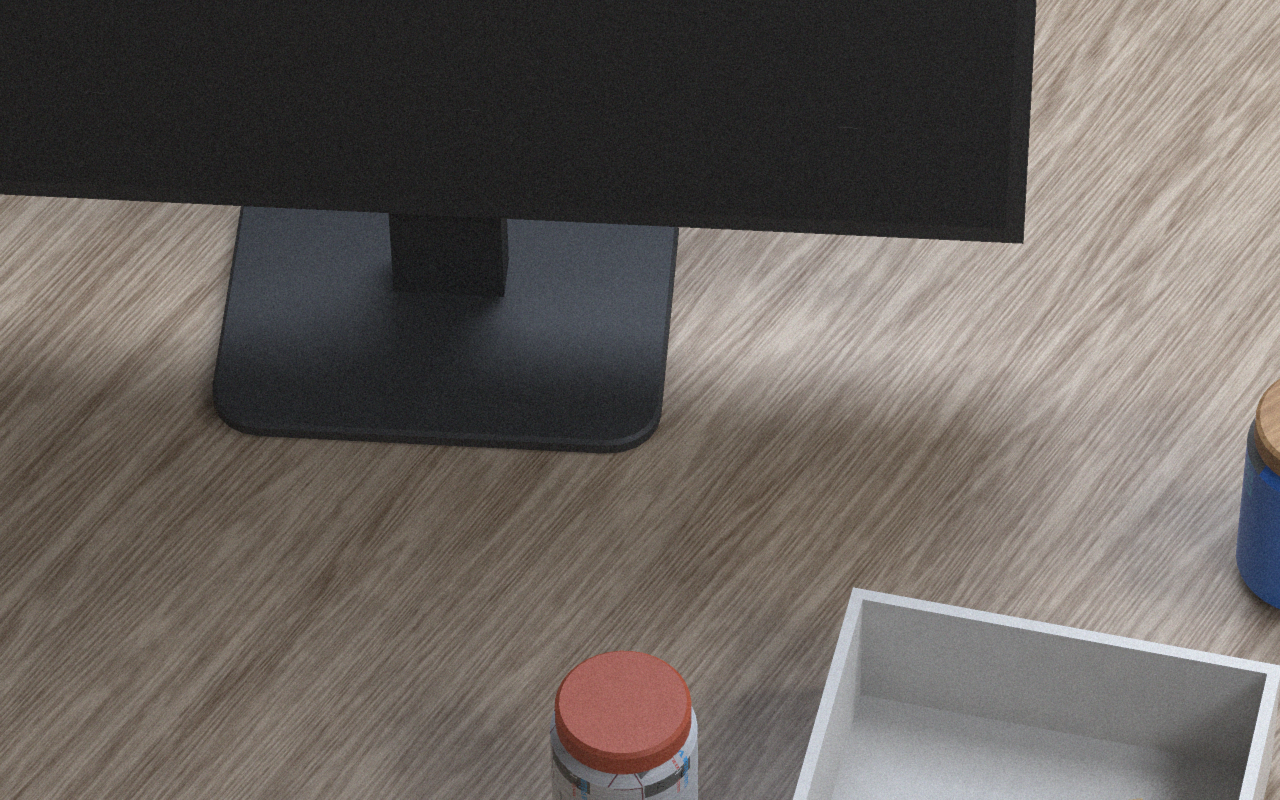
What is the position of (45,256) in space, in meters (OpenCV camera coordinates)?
(-0.297, -0.072, 3.034)

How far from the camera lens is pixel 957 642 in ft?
9.181

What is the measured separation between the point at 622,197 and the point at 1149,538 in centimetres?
30.1

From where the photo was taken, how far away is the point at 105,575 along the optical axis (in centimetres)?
290.2

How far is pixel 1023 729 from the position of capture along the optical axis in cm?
283.2

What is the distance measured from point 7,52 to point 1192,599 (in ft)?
2.031

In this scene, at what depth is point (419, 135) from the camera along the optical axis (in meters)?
2.899

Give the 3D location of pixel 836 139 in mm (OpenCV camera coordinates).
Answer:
(93, -124, 2879)

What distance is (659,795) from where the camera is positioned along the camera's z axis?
2.690 m

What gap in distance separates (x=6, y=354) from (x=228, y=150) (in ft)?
0.551

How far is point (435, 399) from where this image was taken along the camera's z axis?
2.957m

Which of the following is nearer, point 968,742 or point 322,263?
point 968,742

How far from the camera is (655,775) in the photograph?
268.1 cm

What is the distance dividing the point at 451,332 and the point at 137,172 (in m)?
0.176

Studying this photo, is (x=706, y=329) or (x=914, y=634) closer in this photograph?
(x=914, y=634)

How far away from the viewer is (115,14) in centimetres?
285.1

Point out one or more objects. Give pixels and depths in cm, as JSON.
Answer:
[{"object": "monitor", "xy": [507, 178], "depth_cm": 291.8}]
